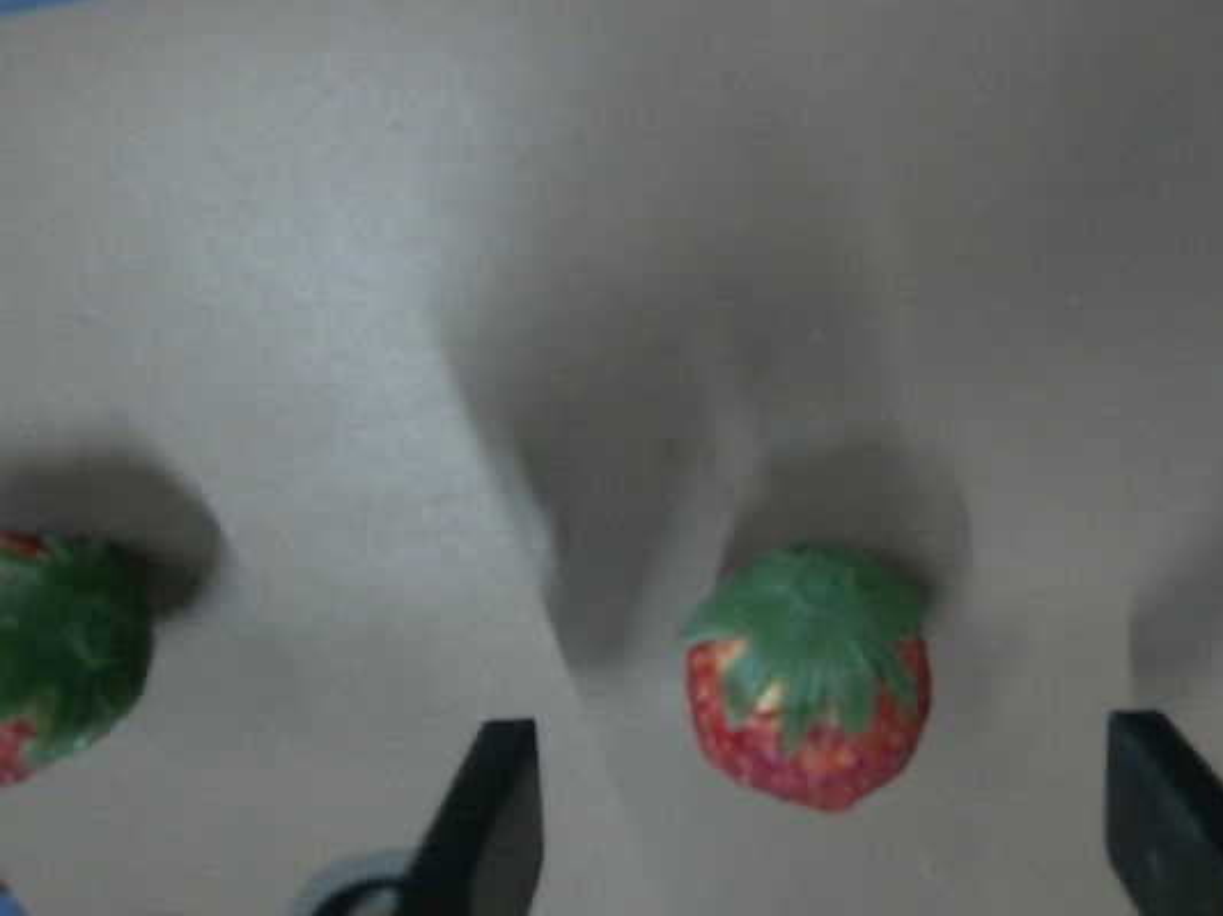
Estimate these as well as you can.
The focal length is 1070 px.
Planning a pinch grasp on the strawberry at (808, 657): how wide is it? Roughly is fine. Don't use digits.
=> three centimetres
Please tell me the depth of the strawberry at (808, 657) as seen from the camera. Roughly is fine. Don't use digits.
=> twelve centimetres
